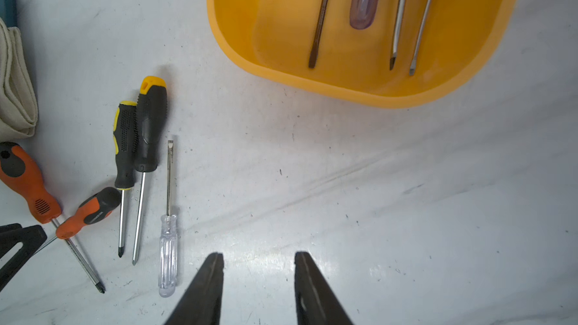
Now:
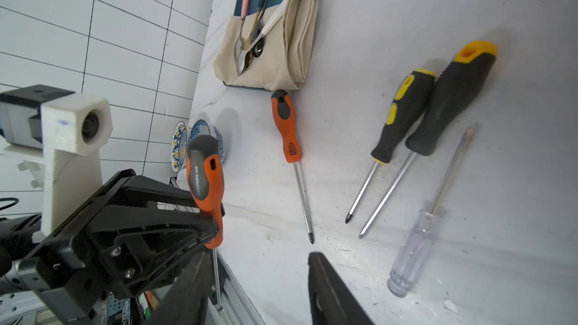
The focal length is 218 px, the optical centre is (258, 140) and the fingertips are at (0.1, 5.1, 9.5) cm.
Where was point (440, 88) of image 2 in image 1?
[138, 116]
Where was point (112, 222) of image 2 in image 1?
out of view
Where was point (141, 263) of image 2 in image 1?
out of view
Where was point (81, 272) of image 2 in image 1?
out of view
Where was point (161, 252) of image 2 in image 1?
out of view
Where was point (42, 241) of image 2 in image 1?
out of view
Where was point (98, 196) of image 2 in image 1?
out of view
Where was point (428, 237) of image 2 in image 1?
[172, 235]
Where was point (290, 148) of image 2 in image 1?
[39, 206]
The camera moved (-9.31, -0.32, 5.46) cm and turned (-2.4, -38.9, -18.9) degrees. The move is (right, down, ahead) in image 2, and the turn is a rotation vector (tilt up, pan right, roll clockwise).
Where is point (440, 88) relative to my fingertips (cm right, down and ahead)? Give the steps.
Match in image 1: (138, 116)
Lens distortion: small
Corrected for the turn = (138, 116) rotated by (2.4, 38.9, 18.9) degrees = (308, 99)
Parallax in x = 308 - 440 = -132 px
Pixels from centre = 308 - 258 = 50 px
Depth = (focal length * move right - pixels from centre * move ahead) / parallax = (218 * (-9.31) - 50 * 5.46) / (-132) = (-2029.58 - 273) / (-132) = -2302.58 / (-132) = 17.4 cm
Right of the camera ~ 14.6 cm
Down from the camera ~ -3.9 cm
From the fingertips = (right, down, depth) - fingertips = (14.6, -3.9, 17.4) - (0.1, 5.1, 9.5) = (14.5, -9.0, 7.9) cm
Would closing now pinch that exact spot? no
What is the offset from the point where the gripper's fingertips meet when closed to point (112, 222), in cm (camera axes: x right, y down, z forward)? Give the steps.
Match in image 1: out of view, so can't triangulate
Depth ~ 13.4 cm
Right of the camera ~ -9.0 cm
Down from the camera ~ 4.7 cm
From the fingertips = (right, down, depth) - fingertips = (-9.0, 4.7, 13.4) - (0.1, 5.1, 9.5) = (-9.1, -0.4, 3.9) cm
Would closing now pinch that exact spot? no
